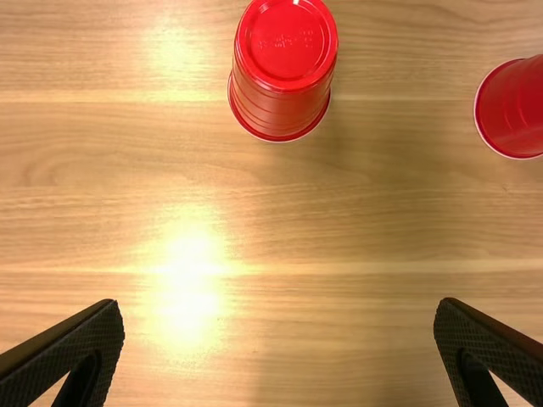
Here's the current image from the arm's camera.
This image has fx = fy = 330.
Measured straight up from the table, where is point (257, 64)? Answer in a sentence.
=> It's 11.0 cm up.
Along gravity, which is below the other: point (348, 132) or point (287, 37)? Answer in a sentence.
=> It's point (348, 132).
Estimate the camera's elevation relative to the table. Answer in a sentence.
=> The camera is at 31.2 cm.
